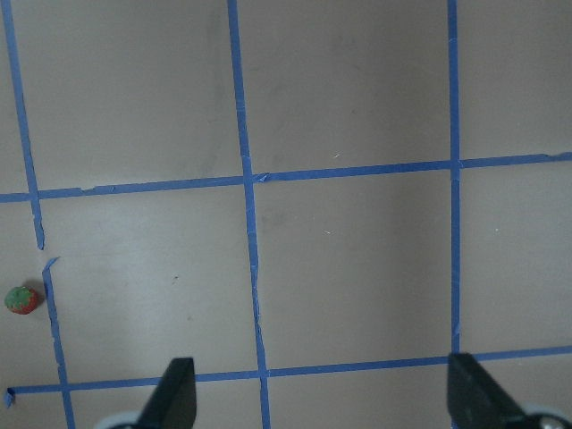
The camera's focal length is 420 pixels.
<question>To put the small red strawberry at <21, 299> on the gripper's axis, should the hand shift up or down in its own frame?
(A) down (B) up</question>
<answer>(A)</answer>
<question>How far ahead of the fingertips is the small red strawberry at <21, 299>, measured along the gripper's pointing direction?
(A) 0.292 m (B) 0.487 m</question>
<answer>(A)</answer>
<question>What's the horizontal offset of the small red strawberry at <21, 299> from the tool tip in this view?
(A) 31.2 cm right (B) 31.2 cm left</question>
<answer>(B)</answer>
